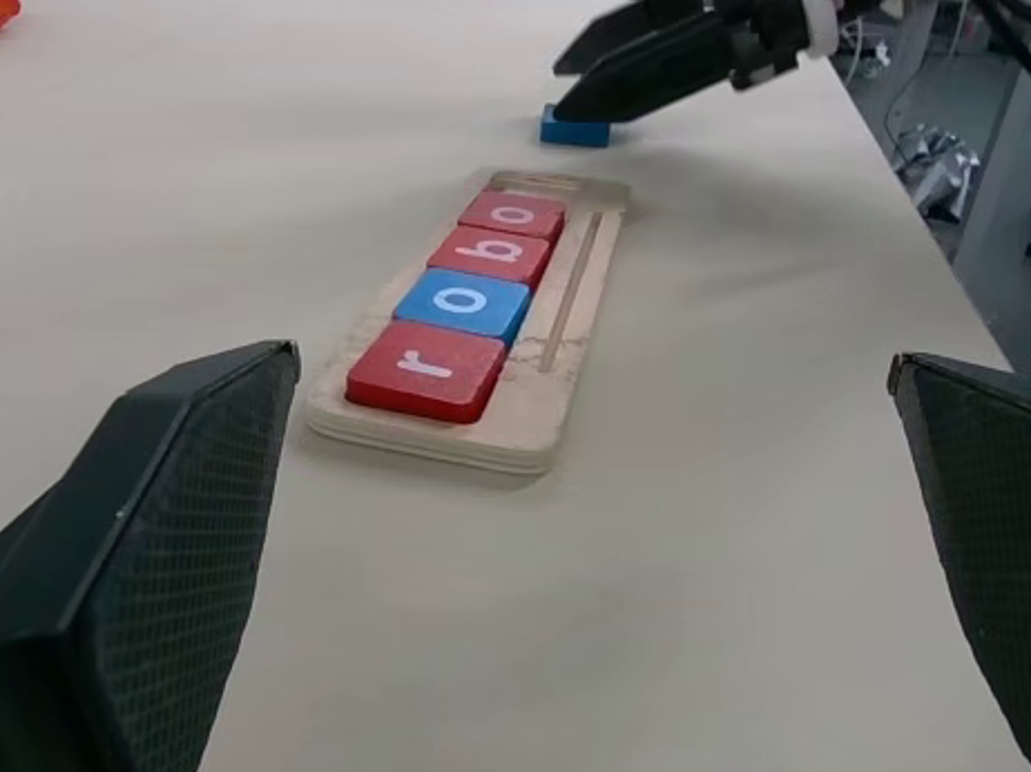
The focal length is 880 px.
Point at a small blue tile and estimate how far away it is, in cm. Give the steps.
Pixel: (449, 297)
Endpoints: (412, 291), (523, 316)
Size in the image = sqrt((523 - 412)**2 + (316 - 291)**2) = 114 px
Actual size ~ 3.1 cm
Distance = focal length * actual size / size in the image = 880 * 3.1 / 114 = 23.9 cm
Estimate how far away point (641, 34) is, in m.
0.390
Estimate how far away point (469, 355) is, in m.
0.213
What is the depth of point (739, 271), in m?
0.301
